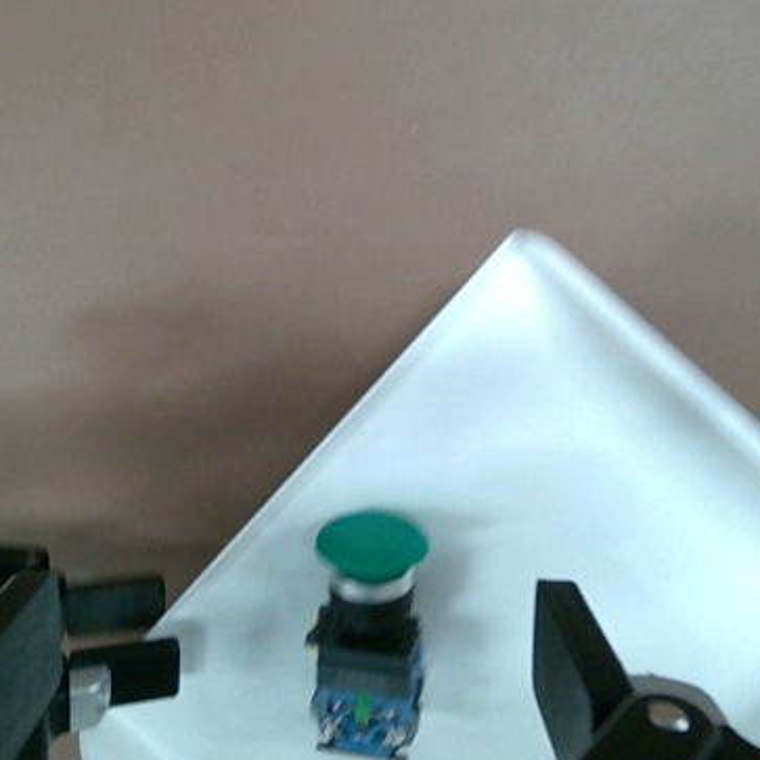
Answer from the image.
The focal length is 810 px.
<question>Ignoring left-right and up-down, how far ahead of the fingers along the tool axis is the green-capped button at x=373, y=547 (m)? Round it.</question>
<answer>around 0.12 meters</answer>
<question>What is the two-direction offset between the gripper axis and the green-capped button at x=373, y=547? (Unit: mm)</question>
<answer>18 millimeters right / 40 millimeters down</answer>
